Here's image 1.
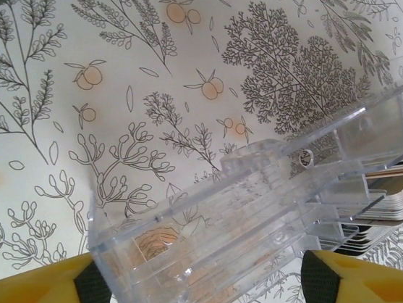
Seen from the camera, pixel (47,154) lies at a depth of 13.9 cm.
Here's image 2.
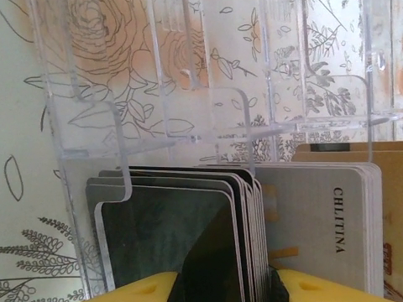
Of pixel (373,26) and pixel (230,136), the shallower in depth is pixel (230,136).
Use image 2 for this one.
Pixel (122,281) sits 11.1 cm from the camera.
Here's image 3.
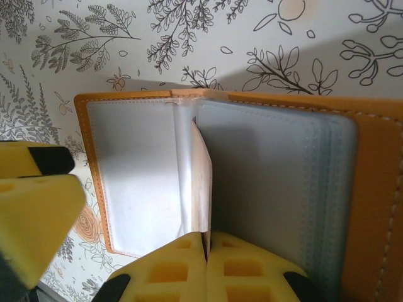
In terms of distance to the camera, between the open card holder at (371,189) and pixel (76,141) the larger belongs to pixel (76,141).
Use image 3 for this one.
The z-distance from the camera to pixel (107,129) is 13.1 cm.
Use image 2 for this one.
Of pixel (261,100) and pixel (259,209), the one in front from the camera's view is pixel (259,209).
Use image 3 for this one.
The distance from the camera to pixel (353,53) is 7.8 cm.
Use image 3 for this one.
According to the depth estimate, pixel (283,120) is 7.1 cm from the camera.
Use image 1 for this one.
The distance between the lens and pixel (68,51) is 14.4 cm.
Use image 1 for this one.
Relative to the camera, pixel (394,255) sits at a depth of 23.2 cm.
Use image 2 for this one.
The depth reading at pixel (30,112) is 10.0 cm.
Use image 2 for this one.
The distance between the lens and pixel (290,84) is 19.0 cm.
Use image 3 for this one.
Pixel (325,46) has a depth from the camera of 8.2 cm.
